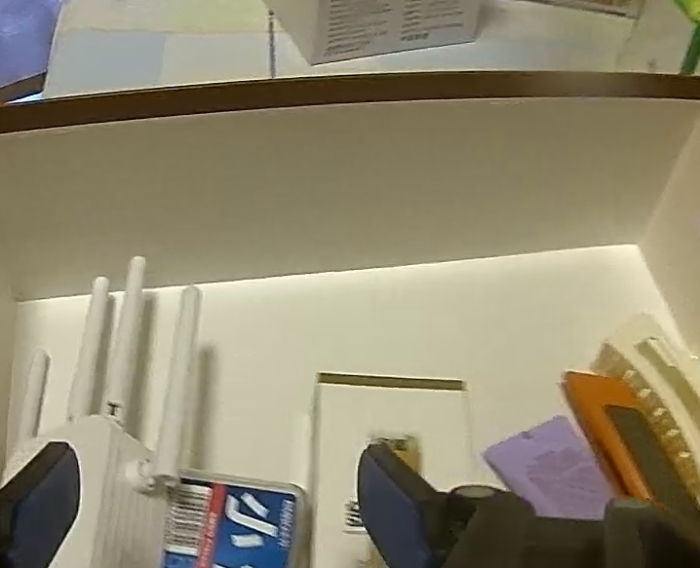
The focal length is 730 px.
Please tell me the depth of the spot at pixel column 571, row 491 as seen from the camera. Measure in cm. Approximately 29.1 centimeters.
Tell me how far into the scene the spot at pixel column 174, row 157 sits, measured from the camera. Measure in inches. Approximately 10.9 inches.
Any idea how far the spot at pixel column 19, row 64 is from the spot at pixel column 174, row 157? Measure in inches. Approximately 57.5 inches.
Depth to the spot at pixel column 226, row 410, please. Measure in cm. Approximately 30.7 centimeters.
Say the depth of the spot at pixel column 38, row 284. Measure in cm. Approximately 31.7 centimeters.
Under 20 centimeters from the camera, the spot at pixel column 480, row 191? No.
